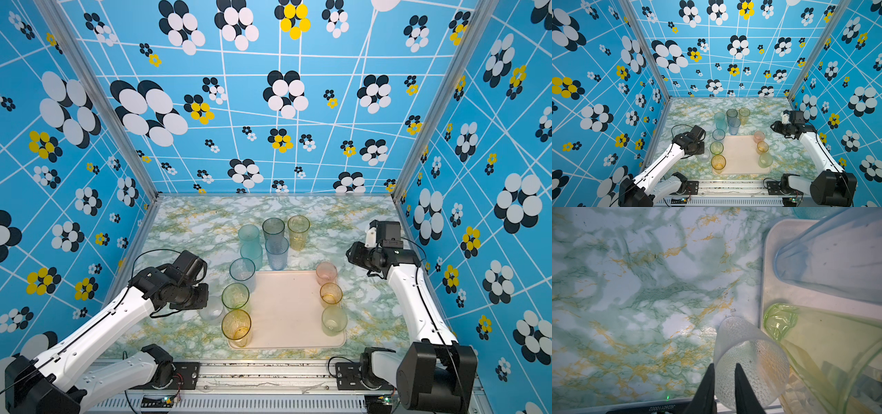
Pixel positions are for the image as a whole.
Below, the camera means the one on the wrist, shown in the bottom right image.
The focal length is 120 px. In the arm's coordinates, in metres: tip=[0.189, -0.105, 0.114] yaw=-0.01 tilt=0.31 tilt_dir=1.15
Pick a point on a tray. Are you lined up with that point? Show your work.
Tray: pixel (766, 292)
Spot straight below the gripper: (714, 322)
Error right in the picture ≈ 0.088 m
Error up in the picture ≈ 0.047 m
Picture right, in the arm's axes = (cos(yaw), sin(yaw)) = (cos(-0.01), sin(-0.01)) = (1.000, -0.010)
Picture up, in the arm's axes = (-sin(yaw), cos(yaw)) = (0.010, 1.000)
Move = error right × picture right + error up × picture up = 0.088 × (1.000, -0.010) + 0.047 × (0.010, 1.000) = (0.088, 0.046) m
Goal = tip + move = (0.189, -0.105) + (0.088, 0.046) = (0.277, -0.059) m
Distance to move = √(0.088² + 0.046²) = 0.099 m
Lined up (within 0.02 m)? 0.099 ≥ 0.02, so no
